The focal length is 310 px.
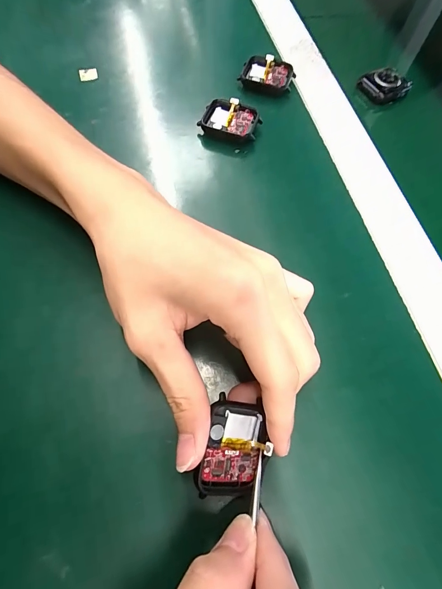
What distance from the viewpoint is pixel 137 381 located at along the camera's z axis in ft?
0.581

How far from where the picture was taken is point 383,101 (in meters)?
0.296

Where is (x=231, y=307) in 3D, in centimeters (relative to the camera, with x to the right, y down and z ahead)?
(0.4, 0.5, 12.8)

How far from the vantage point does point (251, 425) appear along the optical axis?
0.163 m

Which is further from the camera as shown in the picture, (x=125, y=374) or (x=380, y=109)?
(x=380, y=109)

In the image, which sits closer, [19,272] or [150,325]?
[150,325]

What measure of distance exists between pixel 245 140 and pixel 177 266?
16.4 cm

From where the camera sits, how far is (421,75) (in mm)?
1020

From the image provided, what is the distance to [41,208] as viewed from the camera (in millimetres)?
215

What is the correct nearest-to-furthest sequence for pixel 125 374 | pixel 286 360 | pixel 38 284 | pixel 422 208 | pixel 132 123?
1. pixel 286 360
2. pixel 125 374
3. pixel 38 284
4. pixel 132 123
5. pixel 422 208

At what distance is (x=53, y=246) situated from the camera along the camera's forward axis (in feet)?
0.685

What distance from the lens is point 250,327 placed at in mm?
132

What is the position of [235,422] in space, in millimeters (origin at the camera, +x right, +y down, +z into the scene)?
(8, 65, 159)

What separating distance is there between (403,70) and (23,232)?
86.6 cm

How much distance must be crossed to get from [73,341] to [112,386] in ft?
0.128

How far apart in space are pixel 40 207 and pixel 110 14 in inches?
10.16

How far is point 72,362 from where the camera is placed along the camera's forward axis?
7.29 inches

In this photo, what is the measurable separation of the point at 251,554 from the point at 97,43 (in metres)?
0.427

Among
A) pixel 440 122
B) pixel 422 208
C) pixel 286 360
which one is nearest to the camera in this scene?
pixel 286 360

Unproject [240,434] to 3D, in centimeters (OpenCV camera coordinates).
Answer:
(1.0, 7.2, 16.0)

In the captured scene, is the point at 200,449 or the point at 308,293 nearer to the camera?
the point at 200,449

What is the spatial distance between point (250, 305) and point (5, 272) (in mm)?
176

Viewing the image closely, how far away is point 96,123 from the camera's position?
0.858 feet
